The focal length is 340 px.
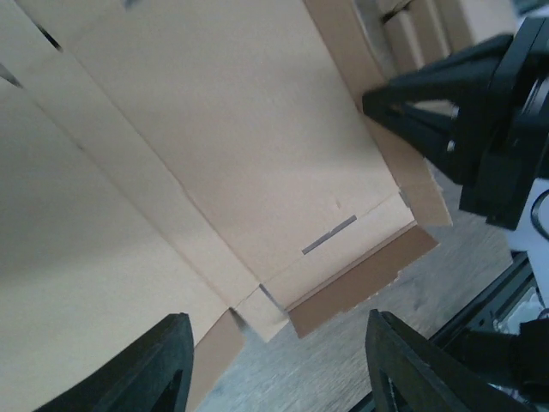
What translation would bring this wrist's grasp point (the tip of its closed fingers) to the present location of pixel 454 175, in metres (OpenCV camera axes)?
(0.093, -0.052, 0.082)

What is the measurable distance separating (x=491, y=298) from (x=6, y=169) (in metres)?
0.617

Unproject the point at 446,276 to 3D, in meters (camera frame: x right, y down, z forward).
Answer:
(0.238, 0.096, 0.472)

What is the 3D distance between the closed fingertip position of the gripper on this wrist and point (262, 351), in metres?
0.210

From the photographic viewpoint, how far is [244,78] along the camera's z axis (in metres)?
0.217

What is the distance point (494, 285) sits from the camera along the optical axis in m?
0.547

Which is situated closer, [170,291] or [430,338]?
[170,291]

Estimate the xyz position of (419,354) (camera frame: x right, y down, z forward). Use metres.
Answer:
(0.028, 0.029, 0.065)

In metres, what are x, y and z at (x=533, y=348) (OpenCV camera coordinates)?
(0.276, 0.150, 0.358)

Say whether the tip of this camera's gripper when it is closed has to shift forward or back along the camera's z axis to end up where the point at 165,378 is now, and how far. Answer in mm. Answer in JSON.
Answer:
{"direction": "back", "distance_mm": 20}

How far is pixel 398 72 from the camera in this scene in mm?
508

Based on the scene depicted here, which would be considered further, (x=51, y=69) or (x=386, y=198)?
(x=386, y=198)

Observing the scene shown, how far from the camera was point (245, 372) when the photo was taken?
0.895 feet

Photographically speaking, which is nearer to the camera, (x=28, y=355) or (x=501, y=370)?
(x=28, y=355)

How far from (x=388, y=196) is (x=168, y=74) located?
0.182 m

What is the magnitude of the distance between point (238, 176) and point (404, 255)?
142 millimetres

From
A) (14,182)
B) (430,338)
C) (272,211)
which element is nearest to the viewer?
(14,182)

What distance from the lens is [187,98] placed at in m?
0.211

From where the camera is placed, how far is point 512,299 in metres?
0.564

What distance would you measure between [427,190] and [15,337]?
27.1 cm

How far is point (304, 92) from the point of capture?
9.12 inches

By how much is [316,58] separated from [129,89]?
12.3cm

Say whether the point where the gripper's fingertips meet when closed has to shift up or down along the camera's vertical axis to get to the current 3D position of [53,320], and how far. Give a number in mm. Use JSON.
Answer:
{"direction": "down", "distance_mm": 28}

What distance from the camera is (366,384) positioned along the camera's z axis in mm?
345

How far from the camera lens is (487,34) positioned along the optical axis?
1.568 ft

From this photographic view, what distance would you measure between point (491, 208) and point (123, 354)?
0.161 meters

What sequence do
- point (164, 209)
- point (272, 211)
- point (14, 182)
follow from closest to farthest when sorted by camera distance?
point (14, 182)
point (164, 209)
point (272, 211)
